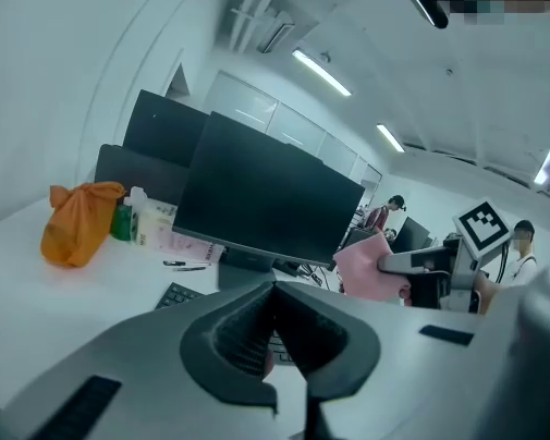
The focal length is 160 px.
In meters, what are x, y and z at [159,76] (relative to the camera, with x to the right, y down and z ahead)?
(-0.895, -1.087, 0.825)

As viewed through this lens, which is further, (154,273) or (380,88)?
(380,88)

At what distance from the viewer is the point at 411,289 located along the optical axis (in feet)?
0.642

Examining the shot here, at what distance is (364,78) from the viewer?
2289mm

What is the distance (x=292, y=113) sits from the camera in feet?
8.774

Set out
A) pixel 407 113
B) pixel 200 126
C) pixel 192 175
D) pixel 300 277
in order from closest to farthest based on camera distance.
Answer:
pixel 192 175 < pixel 200 126 < pixel 300 277 < pixel 407 113

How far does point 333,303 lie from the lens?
7.8 centimetres

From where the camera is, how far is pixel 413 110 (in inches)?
96.66

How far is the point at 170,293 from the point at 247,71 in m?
3.168

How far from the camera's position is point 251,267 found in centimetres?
58.3

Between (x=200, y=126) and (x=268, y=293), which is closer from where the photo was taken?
(x=268, y=293)

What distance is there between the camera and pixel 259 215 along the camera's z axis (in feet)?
1.481

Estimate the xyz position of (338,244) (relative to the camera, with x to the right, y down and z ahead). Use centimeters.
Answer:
(23.0, 9.2, 58.3)

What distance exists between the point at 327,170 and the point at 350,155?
12.280 ft

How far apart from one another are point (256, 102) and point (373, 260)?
2.994m

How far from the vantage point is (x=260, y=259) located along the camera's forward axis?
584 millimetres

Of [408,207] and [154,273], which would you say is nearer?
[154,273]

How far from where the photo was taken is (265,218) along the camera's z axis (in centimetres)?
46.0

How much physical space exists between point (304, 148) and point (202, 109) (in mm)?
1999

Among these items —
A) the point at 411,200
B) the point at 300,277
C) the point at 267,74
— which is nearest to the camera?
the point at 300,277

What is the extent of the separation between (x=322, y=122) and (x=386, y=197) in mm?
3001

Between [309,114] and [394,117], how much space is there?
7.451 ft

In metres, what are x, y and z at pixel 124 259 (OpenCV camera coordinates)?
(-0.400, 0.117, 0.346)
